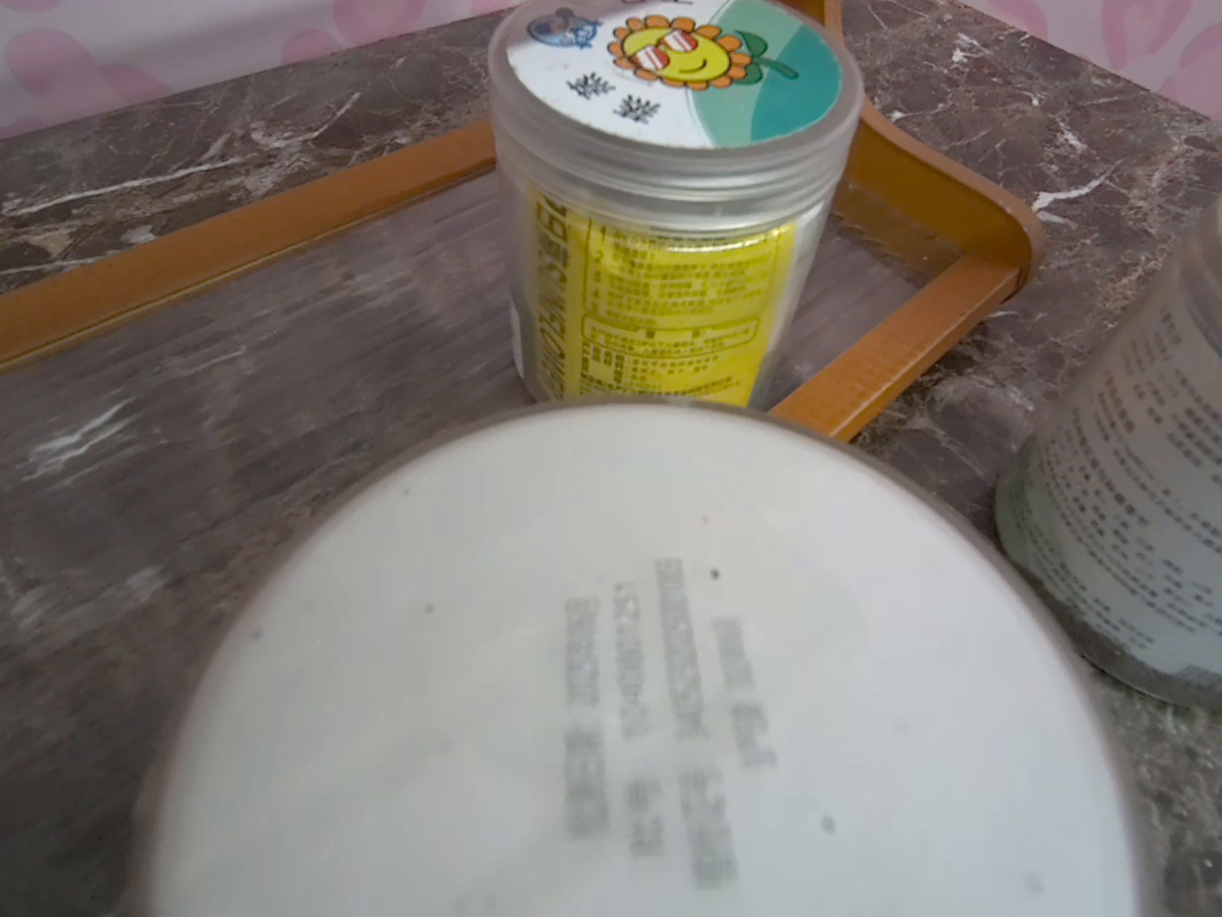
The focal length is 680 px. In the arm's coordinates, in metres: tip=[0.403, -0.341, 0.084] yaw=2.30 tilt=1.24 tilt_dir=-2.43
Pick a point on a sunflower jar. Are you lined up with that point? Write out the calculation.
Sunflower jar: pixel (675, 100)
Where the gripper would land, going straight down: (616, 884)
Gap right in the image ≈ 0.005 m
Gap up in the image ≈ 0.105 m
Image right, in the arm's axes = (cos(yaw), sin(yaw)) = (cos(2.30), sin(2.30)) = (-0.666, 0.746)
Image up, in the arm's axes = (-sin(yaw), cos(yaw)) = (-0.746, -0.666)
Move = gap right × image right + gap up × image up = 0.005 × (-0.666, 0.746) + 0.105 × (-0.746, -0.666) = (-0.082, -0.066) m
New position = tip + move = (0.403, -0.341) + (-0.082, -0.066) = (0.321, -0.407) m
Length of the move = √((-0.082)² + (-0.066)²) = 0.105 m
Lined up (within 0.02 m)? 0.105 ≥ 0.02, so no
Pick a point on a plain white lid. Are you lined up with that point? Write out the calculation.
Plain white lid: pixel (364, 861)
Where the gripper would land, going straight down: (616, 884)
Gap right in the image ≈ -0.023 m
Gap up in the image ≈ -0.017 m (measured parallel to the ground, though from here the point appears above the landing spot)
Image right, in the arm's axes = (cos(yaw), sin(yaw)) = (cos(2.30), sin(2.30)) = (-0.666, 0.746)
Image up, in the arm's axes = (-sin(yaw), cos(yaw)) = (-0.746, -0.666)
Move = gap right × image right + gap up × image up = -0.023 × (-0.666, 0.746) + (-0.017) × (-0.746, -0.666) = (0.028, -0.006) m
New position = tip + move = (0.403, -0.341) + (0.028, -0.006) = (0.431, -0.347) m
Length of the move = √(0.028² + (-0.006)²) = 0.029 m
Lined up (within 0.02 m)? 0.029 ≥ 0.02, so no
